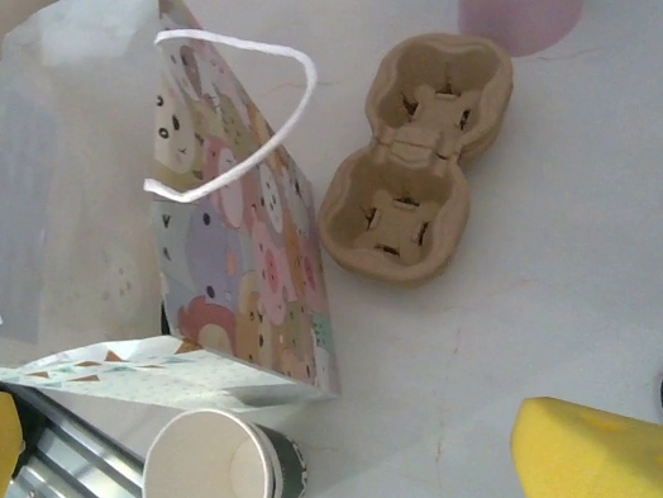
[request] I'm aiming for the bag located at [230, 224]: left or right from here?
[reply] left
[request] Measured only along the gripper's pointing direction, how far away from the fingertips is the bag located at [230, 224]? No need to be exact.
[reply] roughly 6 in
